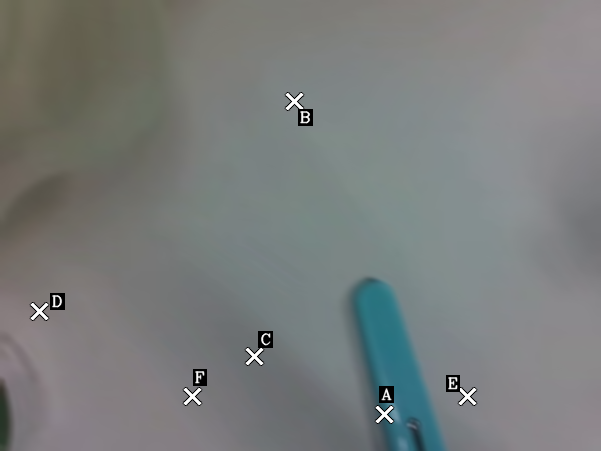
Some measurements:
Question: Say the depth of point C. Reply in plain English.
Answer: Somewhere near 19.9 centimetres.

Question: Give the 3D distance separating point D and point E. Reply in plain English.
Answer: About 15.1 centimetres.

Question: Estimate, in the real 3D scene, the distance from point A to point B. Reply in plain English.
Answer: My estimate is 11.4 centimetres.

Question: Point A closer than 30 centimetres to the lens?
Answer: yes

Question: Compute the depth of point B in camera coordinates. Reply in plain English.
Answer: Around 20.9 centimetres.

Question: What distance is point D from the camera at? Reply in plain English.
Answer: Approximately 19.3 centimetres.

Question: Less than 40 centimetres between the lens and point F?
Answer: yes

